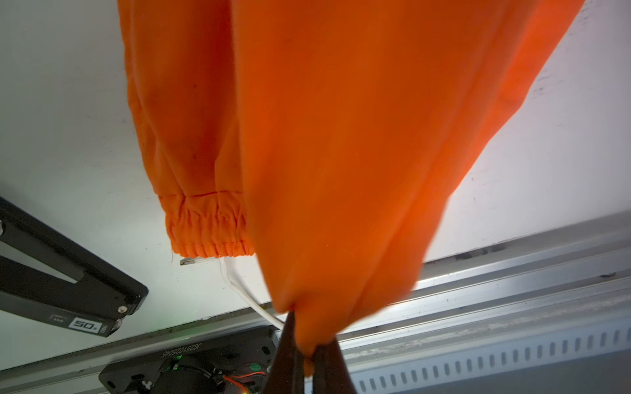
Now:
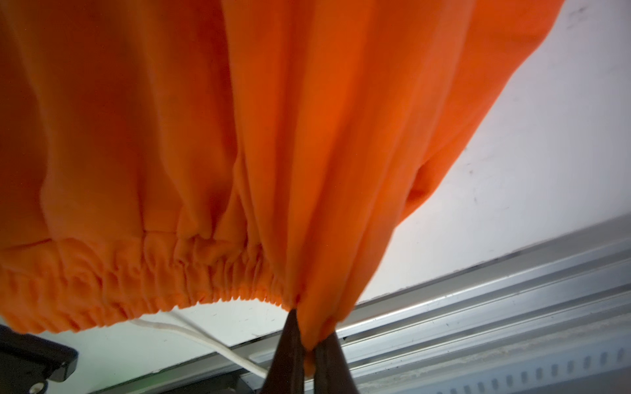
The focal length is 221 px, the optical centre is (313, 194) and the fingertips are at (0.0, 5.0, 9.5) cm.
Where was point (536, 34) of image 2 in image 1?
[518, 100]
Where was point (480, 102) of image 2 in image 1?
[483, 140]
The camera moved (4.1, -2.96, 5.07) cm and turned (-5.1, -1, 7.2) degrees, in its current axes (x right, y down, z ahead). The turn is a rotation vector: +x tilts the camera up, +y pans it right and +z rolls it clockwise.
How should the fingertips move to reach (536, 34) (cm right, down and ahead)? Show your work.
In image 1: (518, 100)
Lens distortion: small, but non-square pixels can throw off triangulation
Depth by eye ≈ 7.8 cm
Right of the camera ≈ 7.9 cm
Down from the camera ≈ -5.3 cm
From the fingertips = (right, down, depth) - fingertips = (7.9, -5.3, 7.8) - (0.0, 5.0, 9.5) = (7.9, -10.3, -1.7) cm
Between the fingers? no
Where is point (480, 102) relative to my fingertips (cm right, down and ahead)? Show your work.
In image 1: (483, 140)
Lens distortion: small
Without the rotation = (483, 140) rotated by (5.1, 1, -7.2) degrees = (485, 95)
Disparity in y = 95 - 102 = -7 px, too small to triangulate
Depth by eye ≈ 8.8 cm
Right of the camera ≈ 6.7 cm
Down from the camera ≈ -3.5 cm
From the fingertips = (right, down, depth) - fingertips = (6.7, -3.5, 8.8) - (0.0, 5.0, 9.5) = (6.7, -8.5, -0.7) cm
Between the fingers? no
